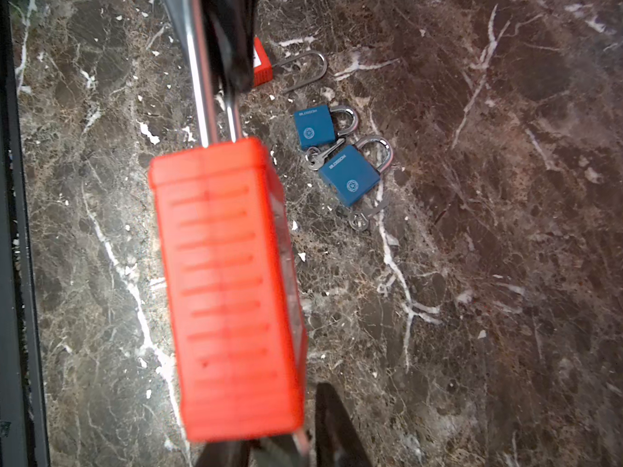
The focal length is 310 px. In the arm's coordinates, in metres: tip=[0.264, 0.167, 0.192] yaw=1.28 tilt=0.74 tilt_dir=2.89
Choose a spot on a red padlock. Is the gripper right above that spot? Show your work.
Red padlock: pixel (228, 292)
Going straight down, the gripper lands at: (284, 345)
Gap right in the picture ≈ -0.006 m
Gap up in the picture ≈ 0.025 m
Picture right, in the arm's axes = (cos(yaw), sin(yaw)) = (cos(1.28), sin(1.28)) = (0.287, 0.958)
Picture up, in the arm's axes = (-sin(yaw), cos(yaw)) = (-0.958, 0.287)
Move = gap right × picture right + gap up × picture up = -0.006 × (0.287, 0.958) + 0.025 × (-0.958, 0.287) = (-0.026, 0.001) m
Target = tip + move = (0.264, 0.167) + (-0.026, 0.001) = (0.238, 0.168) m
Distance to move = √((-0.026)² + 0.001²) = 0.026 m
Lined up (within 0.02 m)? 0.026 ≥ 0.02, so no
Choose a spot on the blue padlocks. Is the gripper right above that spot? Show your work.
Blue padlocks: pixel (351, 175)
Going straight down, the gripper lands at: (284, 345)
Gap right in the picture ≈ 0.064 m
Gap up in the picture ≈ 0.139 m
Picture right, in the arm's axes = (cos(yaw), sin(yaw)) = (cos(1.28), sin(1.28)) = (0.287, 0.958)
Picture up, in the arm's axes = (-sin(yaw), cos(yaw)) = (-0.958, 0.287)
Move = gap right × picture right + gap up × picture up = 0.064 × (0.287, 0.958) + 0.139 × (-0.958, 0.287) = (-0.115, 0.101) m
Target = tip + move = (0.264, 0.167) + (-0.115, 0.101) = (0.149, 0.268) m
Distance to move = √((-0.115)² + 0.101²) = 0.153 m
Lined up (within 0.02 m)? 0.153 ≥ 0.02, so no
